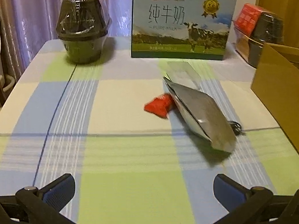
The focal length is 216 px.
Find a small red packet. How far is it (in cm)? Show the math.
Position in the image: (158, 105)
Endpoints: (152, 100), (171, 109)
Apparent size = √((171 - 152)² + (109 - 100)²) = 21 px
Real size ≈ 3.9 cm
Distance from the camera = focal length · real size / apparent size = 216 · 3.9 / 21 = 40.1 cm
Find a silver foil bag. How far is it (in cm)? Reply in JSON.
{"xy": [202, 114], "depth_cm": 32.6}
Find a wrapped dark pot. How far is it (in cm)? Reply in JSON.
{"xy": [83, 28], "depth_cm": 44.2}
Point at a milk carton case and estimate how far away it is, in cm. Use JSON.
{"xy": [182, 28], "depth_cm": 51.4}
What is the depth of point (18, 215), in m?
0.080
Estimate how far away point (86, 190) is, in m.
0.276
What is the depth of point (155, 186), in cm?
28.7
